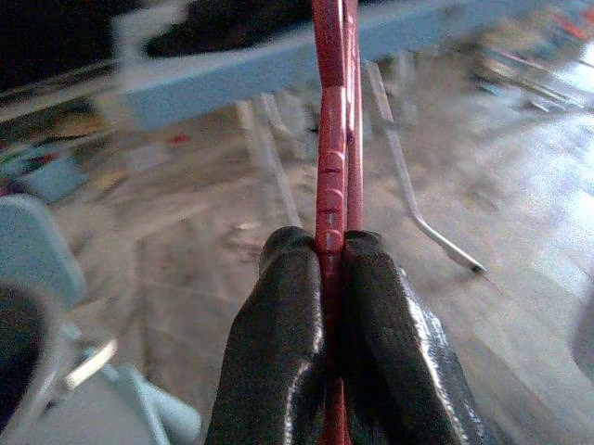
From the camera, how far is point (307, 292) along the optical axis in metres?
0.07

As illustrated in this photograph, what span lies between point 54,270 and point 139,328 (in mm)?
621

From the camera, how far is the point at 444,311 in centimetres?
92.8

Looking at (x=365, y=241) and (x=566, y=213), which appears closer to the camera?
(x=365, y=241)

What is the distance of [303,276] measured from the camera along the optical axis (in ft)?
0.22

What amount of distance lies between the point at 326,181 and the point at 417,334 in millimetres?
42

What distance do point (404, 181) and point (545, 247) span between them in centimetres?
42.5

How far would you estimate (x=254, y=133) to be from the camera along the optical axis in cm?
81.0

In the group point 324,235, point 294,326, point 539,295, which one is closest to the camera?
point 294,326

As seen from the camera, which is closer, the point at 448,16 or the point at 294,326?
the point at 294,326

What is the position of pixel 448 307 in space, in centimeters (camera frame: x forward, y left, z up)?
(93.5, -37.1, -21.5)

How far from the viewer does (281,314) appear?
0.201 ft

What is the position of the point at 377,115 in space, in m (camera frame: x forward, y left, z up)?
(0.971, -0.200, 0.274)

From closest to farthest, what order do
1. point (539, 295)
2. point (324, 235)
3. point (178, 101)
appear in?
point (324, 235)
point (178, 101)
point (539, 295)

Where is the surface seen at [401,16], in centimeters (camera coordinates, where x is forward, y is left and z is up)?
(44.0, -12.0, 24.2)

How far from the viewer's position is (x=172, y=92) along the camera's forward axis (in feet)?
1.30

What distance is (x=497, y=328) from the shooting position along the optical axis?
87.2 cm

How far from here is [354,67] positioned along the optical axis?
11.7 centimetres

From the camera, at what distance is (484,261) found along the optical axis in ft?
3.33

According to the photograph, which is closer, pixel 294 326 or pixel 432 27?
pixel 294 326

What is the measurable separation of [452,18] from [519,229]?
806mm

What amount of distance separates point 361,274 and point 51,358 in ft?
1.21

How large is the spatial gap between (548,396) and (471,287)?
0.28 meters
